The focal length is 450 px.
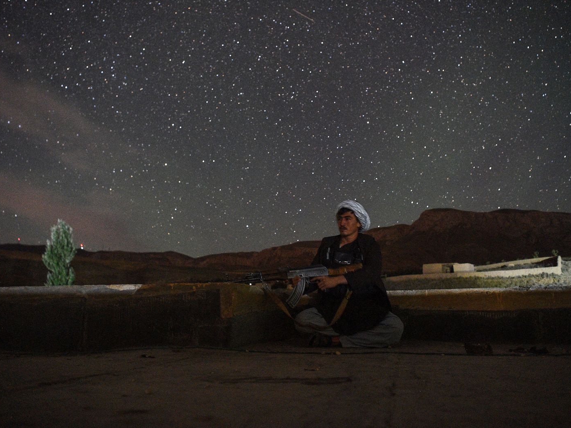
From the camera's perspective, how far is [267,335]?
14.7 feet

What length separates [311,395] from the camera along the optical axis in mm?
1877

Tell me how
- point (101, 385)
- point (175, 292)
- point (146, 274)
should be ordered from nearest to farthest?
point (101, 385)
point (175, 292)
point (146, 274)

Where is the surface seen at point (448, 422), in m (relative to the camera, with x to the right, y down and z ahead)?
(0.54, 0.69, 1.47)

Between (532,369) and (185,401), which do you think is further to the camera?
(532,369)

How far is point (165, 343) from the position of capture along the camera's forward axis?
12.5ft

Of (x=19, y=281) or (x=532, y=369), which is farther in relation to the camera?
(x=19, y=281)

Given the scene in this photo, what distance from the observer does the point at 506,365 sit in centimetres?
266

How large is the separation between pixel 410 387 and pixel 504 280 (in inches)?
1082

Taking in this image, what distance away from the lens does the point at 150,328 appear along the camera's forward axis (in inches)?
151

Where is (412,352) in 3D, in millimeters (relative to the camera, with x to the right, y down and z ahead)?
(1011, 1100, 3529)

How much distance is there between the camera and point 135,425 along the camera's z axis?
1.45 metres

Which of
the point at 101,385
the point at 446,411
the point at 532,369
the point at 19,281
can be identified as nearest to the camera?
the point at 446,411

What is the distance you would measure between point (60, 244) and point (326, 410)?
108 ft

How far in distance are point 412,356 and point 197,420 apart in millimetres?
2117

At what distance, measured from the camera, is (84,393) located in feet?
6.30

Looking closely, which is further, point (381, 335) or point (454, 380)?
point (381, 335)

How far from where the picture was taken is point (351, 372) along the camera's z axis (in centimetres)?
250

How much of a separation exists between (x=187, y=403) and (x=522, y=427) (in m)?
1.18

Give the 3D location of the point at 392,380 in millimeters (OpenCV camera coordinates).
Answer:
(537, 836, 2231)

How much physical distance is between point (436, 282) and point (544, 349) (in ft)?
88.7

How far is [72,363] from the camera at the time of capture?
292 cm

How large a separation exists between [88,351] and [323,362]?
2.05 meters
